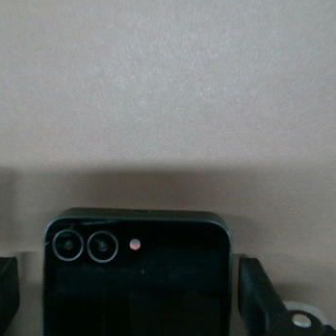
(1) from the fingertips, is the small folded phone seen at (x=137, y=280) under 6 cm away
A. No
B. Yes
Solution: B.
